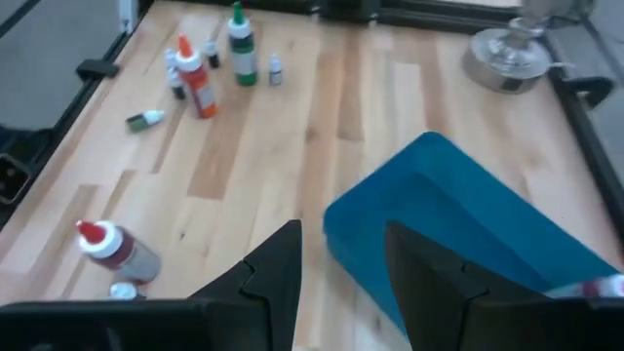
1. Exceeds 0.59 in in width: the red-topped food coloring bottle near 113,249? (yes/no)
yes
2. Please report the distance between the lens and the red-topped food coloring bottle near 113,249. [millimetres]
260 mm
